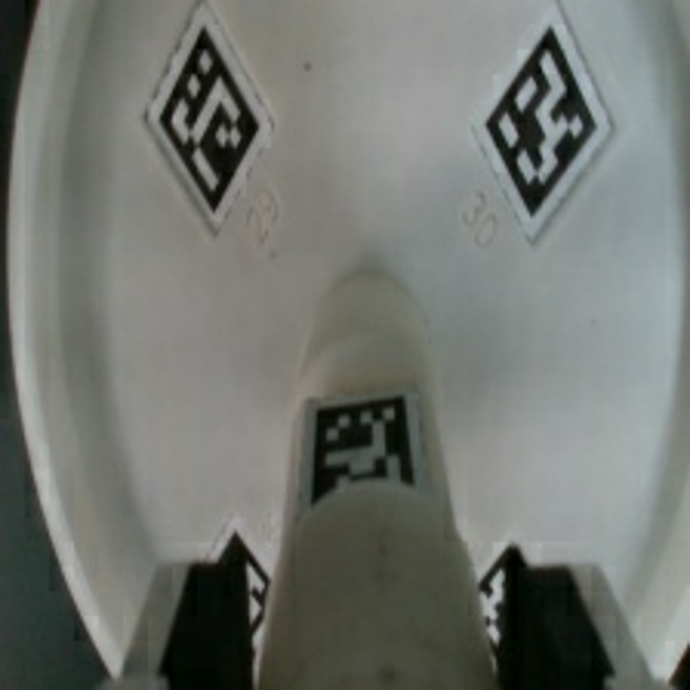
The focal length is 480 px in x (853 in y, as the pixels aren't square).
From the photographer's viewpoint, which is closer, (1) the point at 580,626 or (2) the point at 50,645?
(1) the point at 580,626

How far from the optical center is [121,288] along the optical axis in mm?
143

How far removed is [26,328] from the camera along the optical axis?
5.28 inches

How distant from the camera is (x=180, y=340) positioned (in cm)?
14.6

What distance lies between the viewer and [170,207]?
137mm

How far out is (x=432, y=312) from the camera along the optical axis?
0.451ft

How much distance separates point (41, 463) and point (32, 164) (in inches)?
1.98

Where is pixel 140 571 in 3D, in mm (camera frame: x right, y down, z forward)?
(-70, 44, 163)

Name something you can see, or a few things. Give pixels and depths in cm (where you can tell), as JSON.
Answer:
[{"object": "leg", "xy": [371, 371]}, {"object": "disc", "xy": [371, 124], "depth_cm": 12.8}]

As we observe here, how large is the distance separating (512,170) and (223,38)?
0.255ft

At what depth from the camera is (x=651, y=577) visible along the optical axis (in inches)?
5.89

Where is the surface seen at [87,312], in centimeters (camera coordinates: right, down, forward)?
(-7.7, -0.4, 14.4)

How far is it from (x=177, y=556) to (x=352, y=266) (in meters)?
0.083

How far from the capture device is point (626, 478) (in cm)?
14.4

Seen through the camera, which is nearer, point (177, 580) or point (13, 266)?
point (177, 580)

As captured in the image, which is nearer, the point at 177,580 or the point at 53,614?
the point at 177,580

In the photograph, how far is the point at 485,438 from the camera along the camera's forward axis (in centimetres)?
14.5
